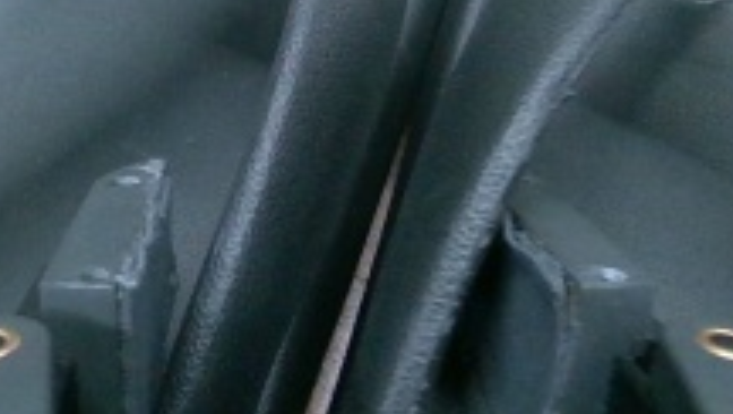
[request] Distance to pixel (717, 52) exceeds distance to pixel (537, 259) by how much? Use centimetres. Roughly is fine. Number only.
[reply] 8
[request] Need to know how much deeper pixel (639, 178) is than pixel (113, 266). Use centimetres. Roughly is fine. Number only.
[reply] 8
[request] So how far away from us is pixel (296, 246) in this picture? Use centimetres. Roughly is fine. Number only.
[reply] 9
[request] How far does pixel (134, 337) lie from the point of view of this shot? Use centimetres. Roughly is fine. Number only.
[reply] 7
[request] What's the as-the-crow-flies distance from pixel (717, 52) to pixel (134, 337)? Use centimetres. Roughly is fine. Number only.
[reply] 14
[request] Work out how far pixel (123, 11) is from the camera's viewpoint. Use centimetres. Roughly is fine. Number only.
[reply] 16
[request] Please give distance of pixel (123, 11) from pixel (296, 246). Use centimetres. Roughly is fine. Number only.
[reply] 10
